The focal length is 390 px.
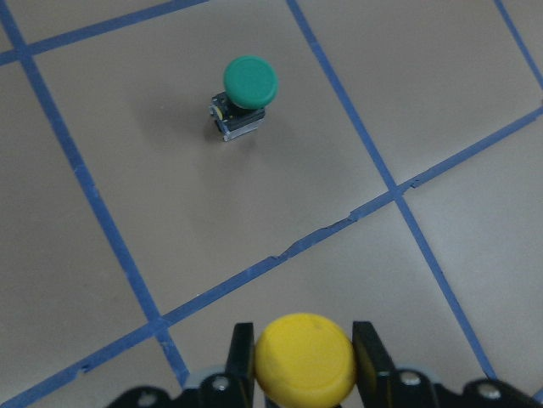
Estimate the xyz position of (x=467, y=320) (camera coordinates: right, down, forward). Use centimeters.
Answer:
(18.1, 10.7, 36.5)

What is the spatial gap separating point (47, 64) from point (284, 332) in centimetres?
28.9

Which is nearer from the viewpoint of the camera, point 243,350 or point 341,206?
point 243,350

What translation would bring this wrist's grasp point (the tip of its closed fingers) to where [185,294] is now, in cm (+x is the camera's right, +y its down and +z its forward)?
(-8.0, 1.1, 14.6)

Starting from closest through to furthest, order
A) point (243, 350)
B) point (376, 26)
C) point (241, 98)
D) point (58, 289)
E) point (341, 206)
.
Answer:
point (243, 350)
point (241, 98)
point (58, 289)
point (341, 206)
point (376, 26)

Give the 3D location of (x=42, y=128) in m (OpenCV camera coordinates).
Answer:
(-0.175, -0.058, 0.299)

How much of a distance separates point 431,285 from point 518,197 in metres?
0.140

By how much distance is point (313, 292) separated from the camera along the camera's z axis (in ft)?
1.089

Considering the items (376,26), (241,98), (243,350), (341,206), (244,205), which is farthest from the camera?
(376,26)

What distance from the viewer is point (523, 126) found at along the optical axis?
419 millimetres

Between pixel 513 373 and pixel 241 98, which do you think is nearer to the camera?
pixel 241 98

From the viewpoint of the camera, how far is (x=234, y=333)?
0.148 meters

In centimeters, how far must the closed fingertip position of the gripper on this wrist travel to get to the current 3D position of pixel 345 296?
18.6

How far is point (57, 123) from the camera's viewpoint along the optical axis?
0.302 metres

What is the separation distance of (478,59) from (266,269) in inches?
12.60

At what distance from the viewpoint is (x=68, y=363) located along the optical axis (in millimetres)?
279

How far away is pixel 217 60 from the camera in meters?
0.343

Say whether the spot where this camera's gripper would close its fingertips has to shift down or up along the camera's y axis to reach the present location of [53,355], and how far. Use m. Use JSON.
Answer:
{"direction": "down", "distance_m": 0.048}

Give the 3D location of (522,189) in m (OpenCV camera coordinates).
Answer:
(0.257, -0.017, 0.405)

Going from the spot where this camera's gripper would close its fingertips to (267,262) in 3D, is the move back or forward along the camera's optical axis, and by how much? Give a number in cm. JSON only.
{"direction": "forward", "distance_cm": 16.6}

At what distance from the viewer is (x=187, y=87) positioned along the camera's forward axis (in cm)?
33.3

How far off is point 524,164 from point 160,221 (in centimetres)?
37.0

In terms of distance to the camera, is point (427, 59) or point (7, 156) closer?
point (7, 156)

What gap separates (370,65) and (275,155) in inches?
5.39

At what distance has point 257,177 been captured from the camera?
1.102ft

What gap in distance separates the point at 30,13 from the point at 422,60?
1.165ft

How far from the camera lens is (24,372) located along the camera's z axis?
27.1 cm
